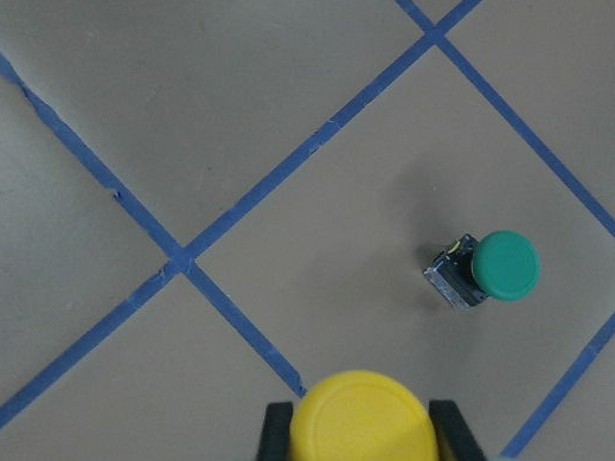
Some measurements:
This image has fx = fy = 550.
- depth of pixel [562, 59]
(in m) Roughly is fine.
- 0.41 m
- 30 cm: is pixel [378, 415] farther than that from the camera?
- No
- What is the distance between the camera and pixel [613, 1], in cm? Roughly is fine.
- 43 cm
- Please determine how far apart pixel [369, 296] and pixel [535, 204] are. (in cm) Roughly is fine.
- 14 cm
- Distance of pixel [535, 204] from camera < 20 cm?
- No
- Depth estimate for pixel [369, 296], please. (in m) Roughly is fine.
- 0.36 m
